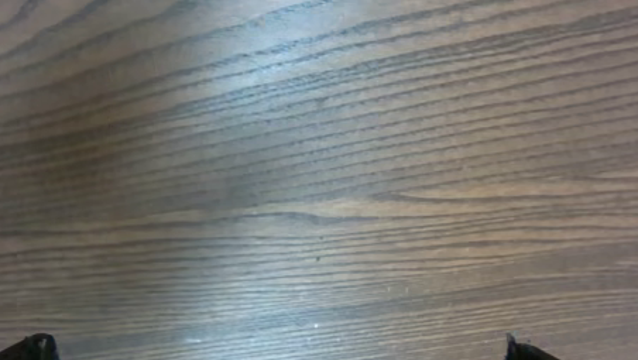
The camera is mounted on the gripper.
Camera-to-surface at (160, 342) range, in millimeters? 274 millimetres
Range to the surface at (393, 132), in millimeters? 282 millimetres
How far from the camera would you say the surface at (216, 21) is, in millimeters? 245 millimetres
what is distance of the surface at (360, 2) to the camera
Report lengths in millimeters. 261 millimetres
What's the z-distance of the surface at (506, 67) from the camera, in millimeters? 292 millimetres
